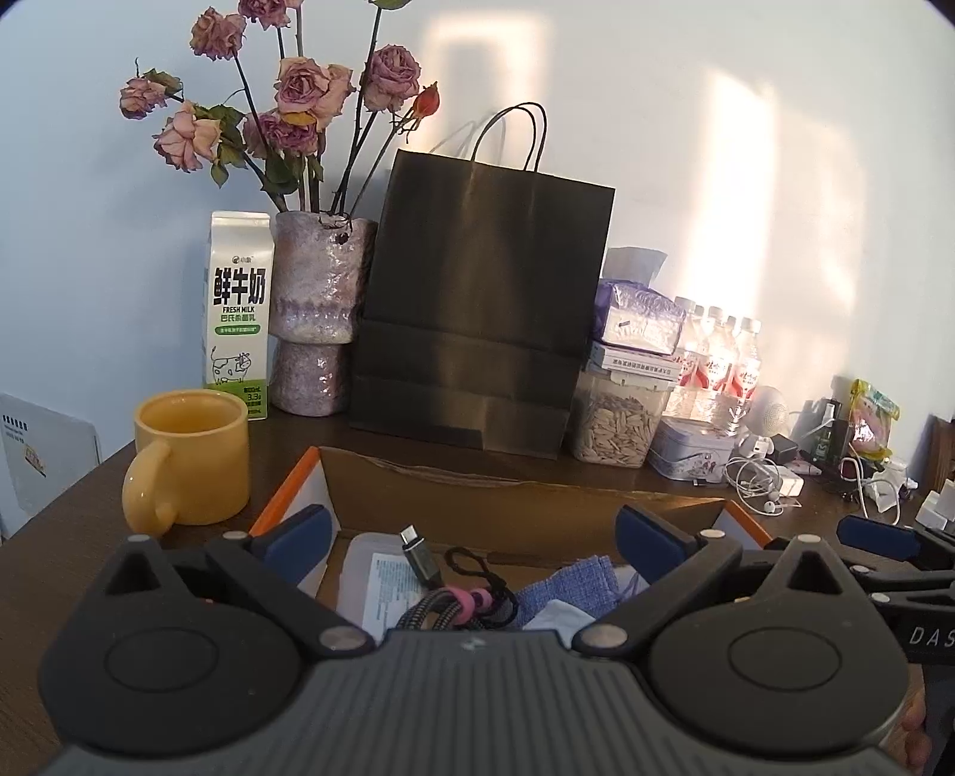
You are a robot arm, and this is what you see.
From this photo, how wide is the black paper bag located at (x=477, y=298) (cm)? My estimate is 25.6 centimetres.
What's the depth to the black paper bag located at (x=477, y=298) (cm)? About 49.2 centimetres from the camera.
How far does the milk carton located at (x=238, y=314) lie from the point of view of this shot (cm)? That's 42.7 centimetres.
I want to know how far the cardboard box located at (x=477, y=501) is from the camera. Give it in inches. Its depth is about 12.1 inches.
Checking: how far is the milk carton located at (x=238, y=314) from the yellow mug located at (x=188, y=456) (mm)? Roughly 219 millimetres.
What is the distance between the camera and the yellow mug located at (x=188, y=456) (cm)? The camera is 26.0 centimetres from the yellow mug located at (x=188, y=456).
